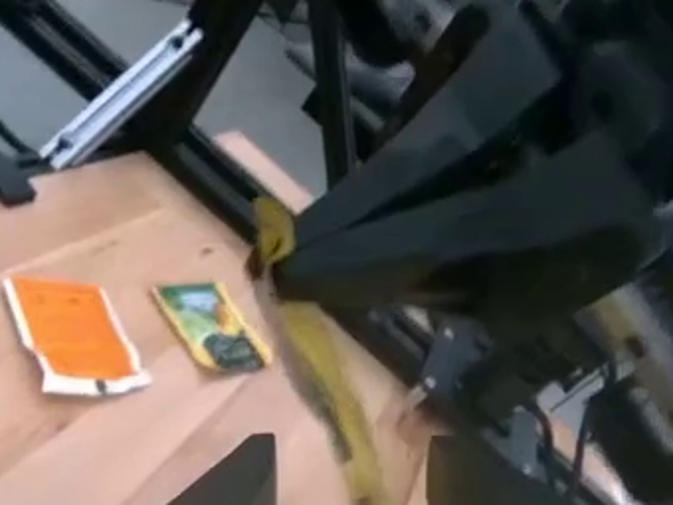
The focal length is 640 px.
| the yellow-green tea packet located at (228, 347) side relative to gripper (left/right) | left |
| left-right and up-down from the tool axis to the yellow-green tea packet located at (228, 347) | 5.8 cm to the left; 9.1 cm down |
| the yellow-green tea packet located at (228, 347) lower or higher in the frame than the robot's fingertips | higher |
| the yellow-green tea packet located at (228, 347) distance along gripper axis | 30.3 cm |
